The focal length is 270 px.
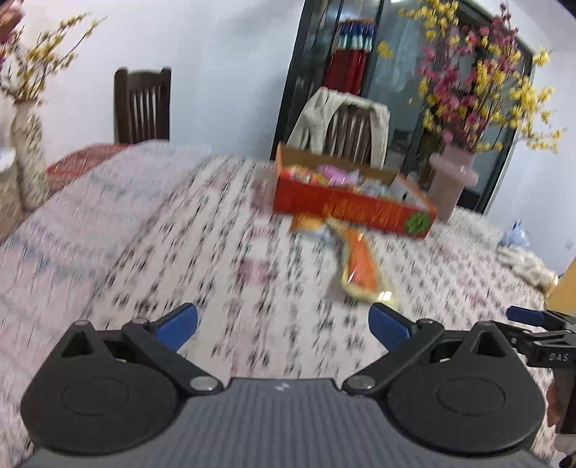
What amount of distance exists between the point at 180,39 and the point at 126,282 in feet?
4.256

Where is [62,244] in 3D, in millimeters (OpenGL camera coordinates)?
(-289, -6, -265)

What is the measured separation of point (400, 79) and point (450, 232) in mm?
2171

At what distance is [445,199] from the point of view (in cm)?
61.2

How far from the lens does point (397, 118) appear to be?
215.0cm

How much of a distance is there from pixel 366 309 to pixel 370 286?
0.098 feet

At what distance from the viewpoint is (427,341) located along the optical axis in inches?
2.97

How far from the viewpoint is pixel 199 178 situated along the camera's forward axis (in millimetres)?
526

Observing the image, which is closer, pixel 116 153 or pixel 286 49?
pixel 116 153

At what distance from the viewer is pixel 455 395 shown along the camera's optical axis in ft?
0.152

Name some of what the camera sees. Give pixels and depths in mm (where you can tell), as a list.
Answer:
- red cardboard box (346, 210): 467 mm
- smaller orange packet (306, 223): 441 mm
- pink vase (451, 180): 579 mm
- patterned vase (27, 158)

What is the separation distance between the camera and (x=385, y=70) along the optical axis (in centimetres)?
195.7

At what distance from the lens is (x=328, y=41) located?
155.5cm

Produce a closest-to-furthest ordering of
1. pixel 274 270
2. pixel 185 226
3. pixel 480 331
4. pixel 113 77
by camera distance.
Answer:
pixel 480 331, pixel 274 270, pixel 185 226, pixel 113 77

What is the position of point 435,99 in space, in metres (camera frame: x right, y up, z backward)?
(0.371, 0.342, -0.518)

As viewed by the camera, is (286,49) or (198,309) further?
(286,49)

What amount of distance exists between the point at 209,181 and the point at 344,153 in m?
1.021

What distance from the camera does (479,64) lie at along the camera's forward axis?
1.112 feet
